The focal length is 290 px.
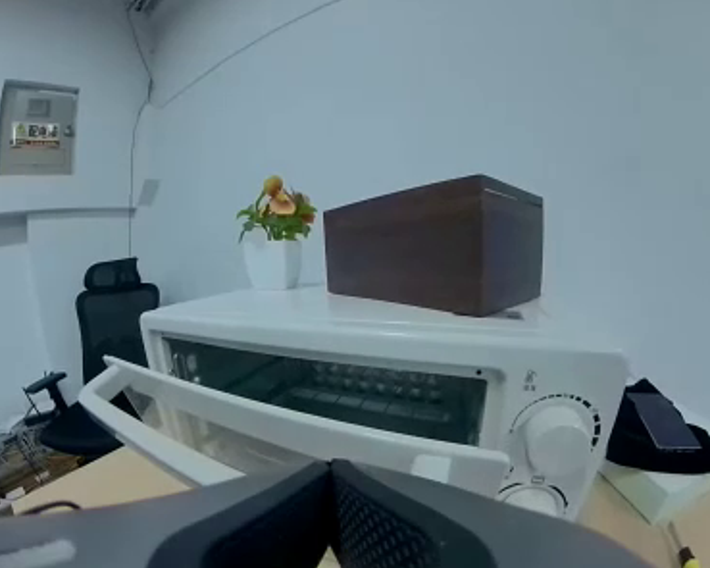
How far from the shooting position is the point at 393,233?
0.845ft

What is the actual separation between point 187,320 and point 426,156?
894mm

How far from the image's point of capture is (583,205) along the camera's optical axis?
0.73 metres

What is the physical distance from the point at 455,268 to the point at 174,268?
1833 millimetres

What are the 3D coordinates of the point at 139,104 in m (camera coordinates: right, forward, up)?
(-1.397, 1.537, 1.250)

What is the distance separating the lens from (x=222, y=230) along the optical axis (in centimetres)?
137.5

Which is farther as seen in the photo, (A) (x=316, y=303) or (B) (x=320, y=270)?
(B) (x=320, y=270)

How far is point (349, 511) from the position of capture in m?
0.08

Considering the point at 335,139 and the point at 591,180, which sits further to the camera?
the point at 335,139

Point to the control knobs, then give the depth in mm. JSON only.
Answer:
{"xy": [558, 438], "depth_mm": 132}

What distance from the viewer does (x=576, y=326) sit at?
16.9 cm

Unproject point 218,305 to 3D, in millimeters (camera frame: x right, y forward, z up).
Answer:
(-150, 301, -21)

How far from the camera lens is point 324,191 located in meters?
1.09

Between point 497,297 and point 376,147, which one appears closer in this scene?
point 497,297

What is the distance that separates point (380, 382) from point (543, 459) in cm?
33.3

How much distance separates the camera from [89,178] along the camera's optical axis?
1326 mm

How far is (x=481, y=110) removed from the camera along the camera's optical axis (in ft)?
2.71

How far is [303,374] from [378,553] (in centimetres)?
46.2
